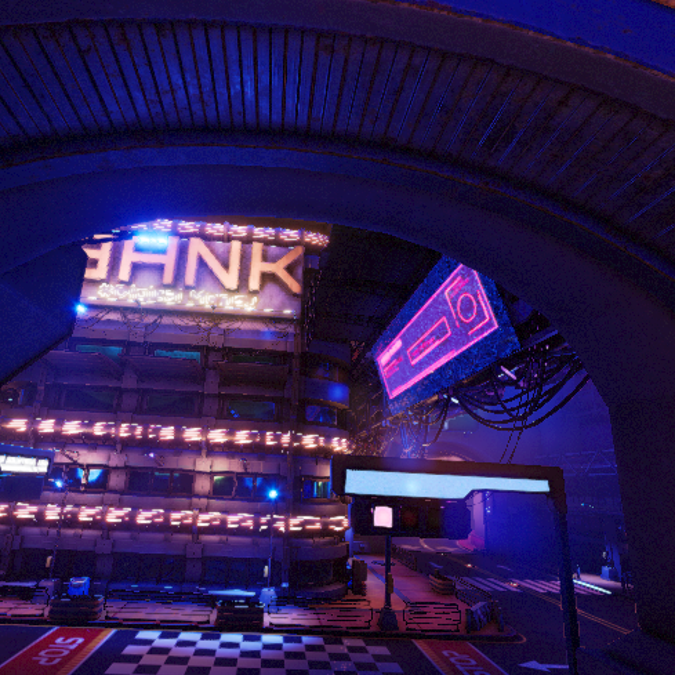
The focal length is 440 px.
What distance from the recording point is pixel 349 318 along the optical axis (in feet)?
82.7

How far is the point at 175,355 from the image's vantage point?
91.3 ft

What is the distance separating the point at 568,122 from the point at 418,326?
14577 millimetres

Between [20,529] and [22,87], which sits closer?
[22,87]

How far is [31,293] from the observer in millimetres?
10636

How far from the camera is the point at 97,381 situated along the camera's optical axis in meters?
25.9

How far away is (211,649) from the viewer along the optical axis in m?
17.2

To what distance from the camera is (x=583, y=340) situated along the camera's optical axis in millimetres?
9073

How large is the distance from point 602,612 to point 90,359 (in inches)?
1359

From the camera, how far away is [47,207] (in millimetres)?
7457

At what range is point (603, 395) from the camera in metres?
9.11

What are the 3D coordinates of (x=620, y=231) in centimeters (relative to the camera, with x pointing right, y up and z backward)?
(395, 148, -673)

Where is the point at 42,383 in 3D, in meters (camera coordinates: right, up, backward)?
(-17.90, -2.78, -25.03)

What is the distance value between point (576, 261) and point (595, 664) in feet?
22.8

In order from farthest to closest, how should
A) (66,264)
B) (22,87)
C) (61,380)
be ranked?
(61,380), (66,264), (22,87)

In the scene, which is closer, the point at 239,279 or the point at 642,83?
the point at 642,83

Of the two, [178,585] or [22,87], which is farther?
[178,585]

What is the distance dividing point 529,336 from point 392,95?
10307 millimetres

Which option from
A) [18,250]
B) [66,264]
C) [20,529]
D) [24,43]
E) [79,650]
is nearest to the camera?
[24,43]

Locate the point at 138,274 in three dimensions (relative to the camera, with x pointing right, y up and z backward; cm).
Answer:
(-1276, 400, -2732)

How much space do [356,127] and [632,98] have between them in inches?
123

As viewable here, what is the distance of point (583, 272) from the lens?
8.12 m

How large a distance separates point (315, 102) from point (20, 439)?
90.6ft
